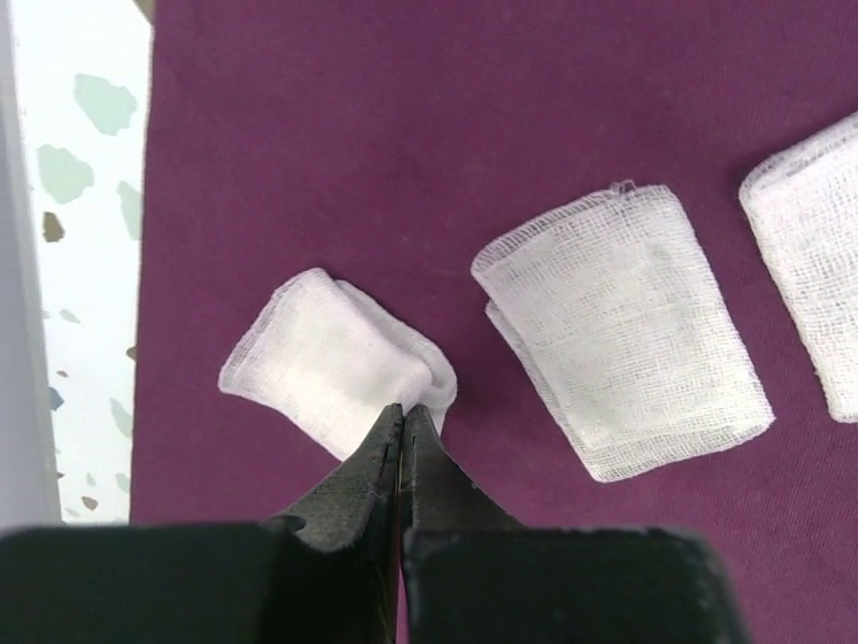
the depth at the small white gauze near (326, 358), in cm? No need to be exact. 15 cm
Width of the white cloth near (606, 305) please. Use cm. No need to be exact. 5 cm
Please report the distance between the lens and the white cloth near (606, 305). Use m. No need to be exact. 0.12 m
